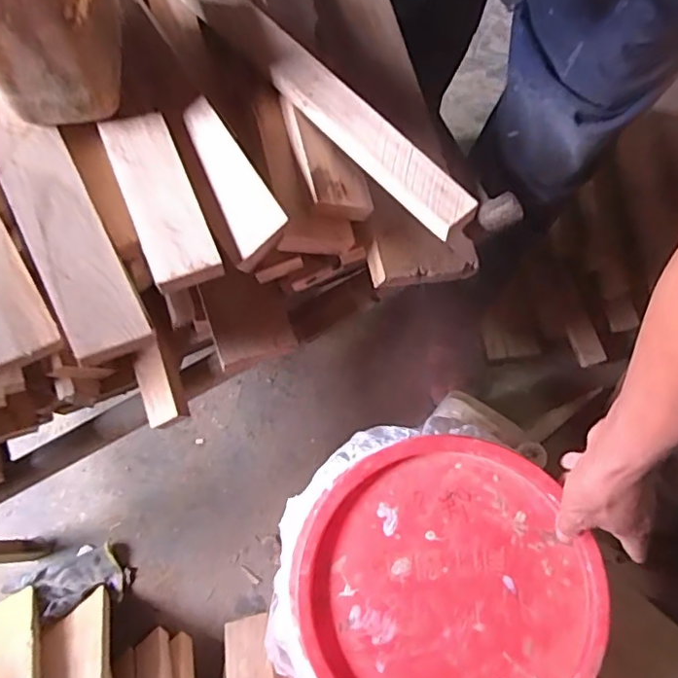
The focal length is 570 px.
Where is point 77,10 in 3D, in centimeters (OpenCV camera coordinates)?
(-16.6, -20.7, 38.0)

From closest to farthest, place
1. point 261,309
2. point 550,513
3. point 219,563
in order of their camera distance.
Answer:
point 261,309, point 550,513, point 219,563

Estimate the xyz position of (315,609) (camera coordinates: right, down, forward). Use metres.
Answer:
(-0.022, 0.257, 0.527)

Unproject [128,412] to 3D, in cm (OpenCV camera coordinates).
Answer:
(-20.9, 7.4, 56.7)

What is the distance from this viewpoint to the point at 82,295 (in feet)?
1.343

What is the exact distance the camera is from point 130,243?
44.1cm

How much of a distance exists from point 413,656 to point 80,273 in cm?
44.7

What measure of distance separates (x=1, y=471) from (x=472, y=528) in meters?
0.472

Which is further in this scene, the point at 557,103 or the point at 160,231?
the point at 557,103

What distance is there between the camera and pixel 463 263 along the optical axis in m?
0.526

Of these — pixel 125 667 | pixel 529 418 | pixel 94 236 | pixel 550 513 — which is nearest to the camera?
pixel 94 236

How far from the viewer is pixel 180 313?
0.528 meters

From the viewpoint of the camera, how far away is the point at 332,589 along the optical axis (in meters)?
0.545

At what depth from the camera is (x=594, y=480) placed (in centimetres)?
44.0

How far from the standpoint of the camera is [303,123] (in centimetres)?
49.0

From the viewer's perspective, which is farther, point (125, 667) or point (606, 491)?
point (125, 667)

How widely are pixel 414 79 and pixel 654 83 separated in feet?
0.732

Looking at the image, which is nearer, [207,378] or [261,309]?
[261,309]

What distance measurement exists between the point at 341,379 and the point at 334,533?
0.463 m

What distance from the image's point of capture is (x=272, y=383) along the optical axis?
1011mm

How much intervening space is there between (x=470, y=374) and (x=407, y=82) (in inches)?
21.31

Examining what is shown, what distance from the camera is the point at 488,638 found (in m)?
0.528

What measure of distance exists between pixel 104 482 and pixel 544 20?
885 millimetres
